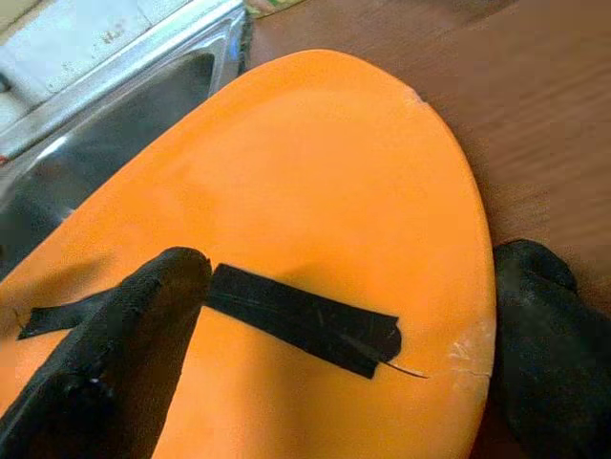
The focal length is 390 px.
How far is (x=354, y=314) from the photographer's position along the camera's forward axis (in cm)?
10.6

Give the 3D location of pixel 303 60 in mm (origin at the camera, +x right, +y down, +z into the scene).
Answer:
(-1, -81, 188)

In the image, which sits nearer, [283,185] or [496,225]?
[496,225]

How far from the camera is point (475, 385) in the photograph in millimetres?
76

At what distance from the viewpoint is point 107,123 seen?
18.60 inches

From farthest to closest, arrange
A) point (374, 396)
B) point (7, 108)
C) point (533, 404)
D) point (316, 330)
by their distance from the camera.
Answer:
point (7, 108) > point (316, 330) > point (374, 396) > point (533, 404)

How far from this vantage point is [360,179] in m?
0.132

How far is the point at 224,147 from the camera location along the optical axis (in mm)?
201

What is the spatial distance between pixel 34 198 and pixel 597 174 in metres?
0.573

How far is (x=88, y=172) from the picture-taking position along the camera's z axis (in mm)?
506

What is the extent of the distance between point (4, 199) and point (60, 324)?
0.380m

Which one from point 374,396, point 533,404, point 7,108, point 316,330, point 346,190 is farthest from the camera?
point 7,108

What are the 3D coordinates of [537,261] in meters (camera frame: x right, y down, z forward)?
(0.049, 0.007, 0.080)

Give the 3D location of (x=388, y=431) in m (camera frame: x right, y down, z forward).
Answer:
(0.018, 0.044, 0.082)

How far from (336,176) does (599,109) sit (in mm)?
83

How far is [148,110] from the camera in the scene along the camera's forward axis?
18.04 inches

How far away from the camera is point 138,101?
452 mm

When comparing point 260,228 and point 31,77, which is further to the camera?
point 31,77

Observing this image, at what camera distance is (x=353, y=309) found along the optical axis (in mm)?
107

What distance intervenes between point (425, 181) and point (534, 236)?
0.032m

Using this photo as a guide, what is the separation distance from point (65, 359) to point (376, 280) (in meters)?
0.075

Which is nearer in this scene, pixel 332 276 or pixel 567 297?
pixel 567 297

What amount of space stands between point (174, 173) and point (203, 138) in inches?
1.06
